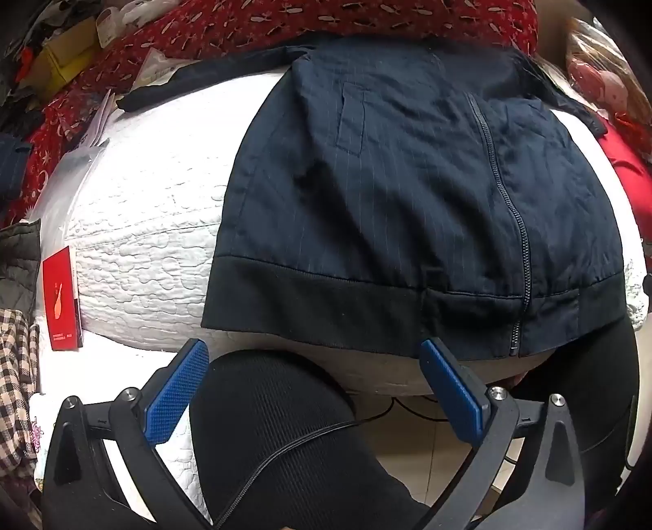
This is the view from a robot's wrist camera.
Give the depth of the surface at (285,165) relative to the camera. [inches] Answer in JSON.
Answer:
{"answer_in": 8.3}
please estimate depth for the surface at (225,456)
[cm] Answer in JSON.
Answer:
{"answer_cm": 11.7}
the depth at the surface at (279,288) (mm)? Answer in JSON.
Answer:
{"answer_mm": 175}
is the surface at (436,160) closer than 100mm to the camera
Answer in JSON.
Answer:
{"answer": false}
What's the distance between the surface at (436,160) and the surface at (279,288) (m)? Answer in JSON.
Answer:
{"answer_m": 0.178}
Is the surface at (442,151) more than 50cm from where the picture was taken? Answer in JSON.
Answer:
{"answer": false}
